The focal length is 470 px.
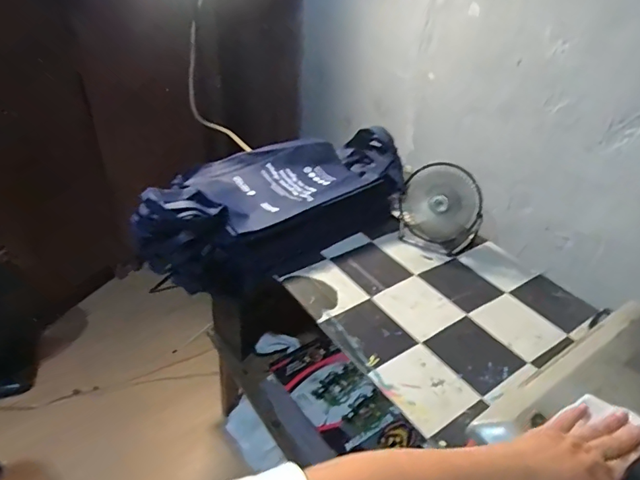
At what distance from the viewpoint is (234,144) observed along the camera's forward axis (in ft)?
6.049

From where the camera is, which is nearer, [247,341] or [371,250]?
[371,250]

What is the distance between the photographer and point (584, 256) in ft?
3.493

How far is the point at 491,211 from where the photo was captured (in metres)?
1.225

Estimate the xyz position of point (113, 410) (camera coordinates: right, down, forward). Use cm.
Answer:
(-70.3, 58.0, 160.7)

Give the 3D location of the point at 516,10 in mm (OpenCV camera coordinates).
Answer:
(431, -503, 1035)

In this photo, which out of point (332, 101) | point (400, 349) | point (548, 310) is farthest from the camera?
point (332, 101)

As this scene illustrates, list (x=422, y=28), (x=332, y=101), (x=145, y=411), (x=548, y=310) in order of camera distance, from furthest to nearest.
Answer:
1. (x=145, y=411)
2. (x=332, y=101)
3. (x=422, y=28)
4. (x=548, y=310)

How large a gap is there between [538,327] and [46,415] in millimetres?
1547

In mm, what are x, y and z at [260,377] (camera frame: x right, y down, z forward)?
(-164, 378, 1299)

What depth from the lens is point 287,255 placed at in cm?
105.5

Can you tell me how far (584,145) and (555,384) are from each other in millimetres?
641

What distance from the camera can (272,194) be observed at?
1207 mm

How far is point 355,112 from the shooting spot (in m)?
1.460

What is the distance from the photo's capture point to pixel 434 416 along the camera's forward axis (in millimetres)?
735

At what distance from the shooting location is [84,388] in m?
1.626

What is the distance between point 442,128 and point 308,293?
2.078 feet

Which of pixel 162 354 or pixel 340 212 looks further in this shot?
pixel 162 354

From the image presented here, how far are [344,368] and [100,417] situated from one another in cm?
91.5

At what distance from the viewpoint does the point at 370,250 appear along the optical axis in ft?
3.537

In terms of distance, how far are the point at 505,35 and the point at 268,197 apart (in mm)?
664

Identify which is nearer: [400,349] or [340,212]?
[400,349]

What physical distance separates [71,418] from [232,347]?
698mm
